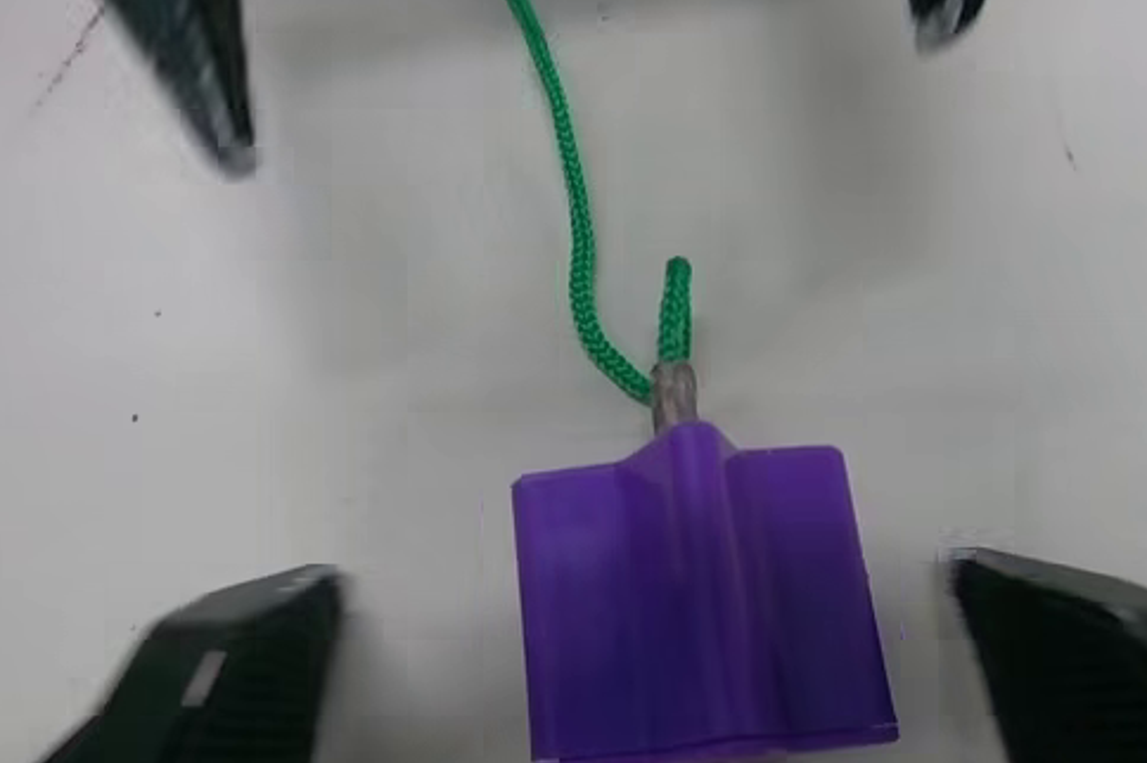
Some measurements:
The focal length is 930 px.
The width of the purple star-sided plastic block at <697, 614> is 1.3 inches.
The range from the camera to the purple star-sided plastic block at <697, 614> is 3.3 inches.
